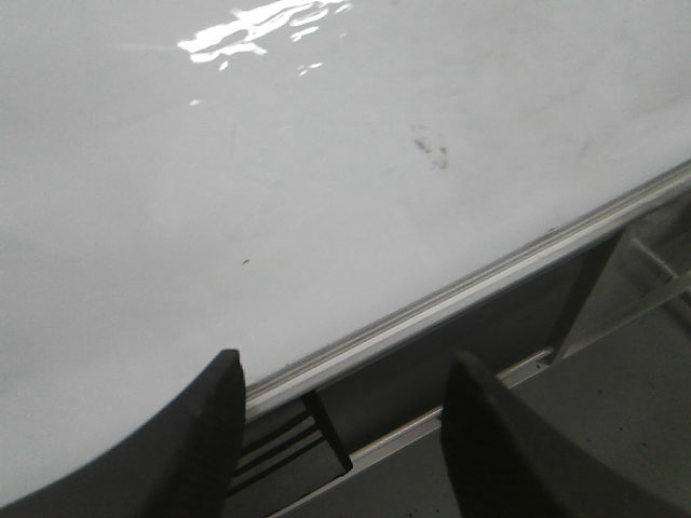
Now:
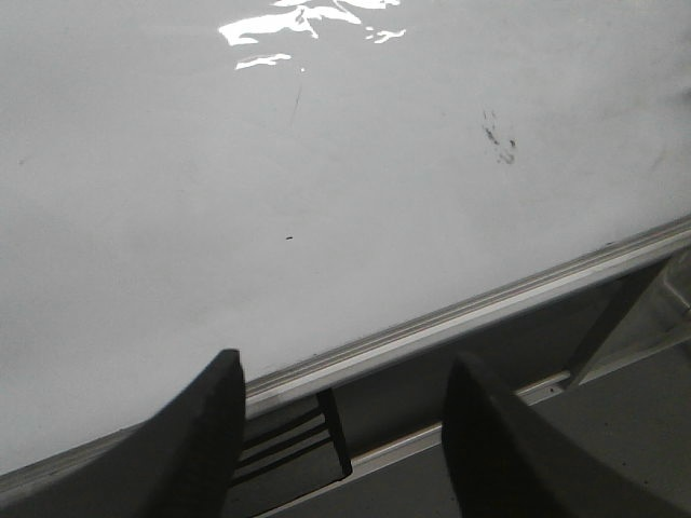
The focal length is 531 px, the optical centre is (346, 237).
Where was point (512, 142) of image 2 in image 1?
[443, 149]
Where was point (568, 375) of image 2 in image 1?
[551, 350]
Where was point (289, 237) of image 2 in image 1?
[246, 261]
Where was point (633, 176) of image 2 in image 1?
[561, 166]
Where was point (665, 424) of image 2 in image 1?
[660, 385]
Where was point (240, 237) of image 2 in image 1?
[198, 266]
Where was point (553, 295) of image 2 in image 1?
[500, 283]
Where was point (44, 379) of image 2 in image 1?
[32, 416]
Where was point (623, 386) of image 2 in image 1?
[616, 353]
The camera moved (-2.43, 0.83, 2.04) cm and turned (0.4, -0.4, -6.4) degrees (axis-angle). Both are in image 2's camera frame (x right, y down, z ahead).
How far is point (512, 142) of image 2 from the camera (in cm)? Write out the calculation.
Same point in image 1: (443, 149)
Lens distortion: small
With the camera's turn undone = (443, 149) rotated by (-0.4, 0.4, 6.4) degrees = (456, 164)
Disparity in x = 456 − 512 = -56 px
Pixels from centre = 456 − 346 = 110 px
Depth = (focal length × move right − pixels from centre × move ahead) ÷ disparity = (531 × (-2.43) − 110 × 2.04) ÷ (-56) = (-1290.33 − 224.4) ÷ (-56) = -1514.73 ÷ (-56) = 27.0 cm
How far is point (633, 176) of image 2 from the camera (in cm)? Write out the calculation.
Same point in image 1: (561, 166)
Lens distortion: small
With the camera's turn undone = (561, 166) rotated by (-0.4, 0.4, 6.4) degrees = (572, 194)
Disparity in x = 572 − 633 = -61 px
Pixels from centre = 572 − 346 = 226 px
Depth = (focal length × move right − pixels from centre × move ahead) ÷ disparity = (531 × (-2.43) − 226 × 2.04) ÷ (-61) = (-1290.33 − 461.04) ÷ (-61) = -1751.37 ÷ (-61) = 28.7 cm
